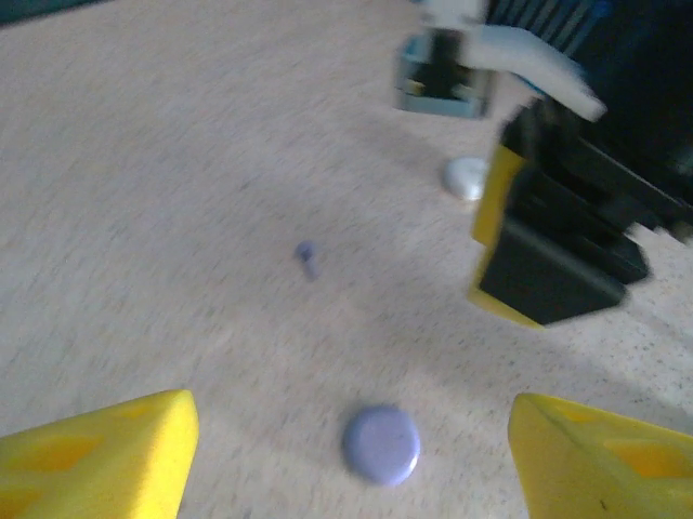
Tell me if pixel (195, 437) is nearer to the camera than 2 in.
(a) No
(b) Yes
(a)
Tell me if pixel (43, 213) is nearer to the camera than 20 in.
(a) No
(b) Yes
(b)
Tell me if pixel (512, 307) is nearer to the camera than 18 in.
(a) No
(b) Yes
(b)
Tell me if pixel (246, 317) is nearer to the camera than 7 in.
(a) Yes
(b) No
(b)
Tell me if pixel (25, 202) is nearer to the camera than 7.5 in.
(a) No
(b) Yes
(a)
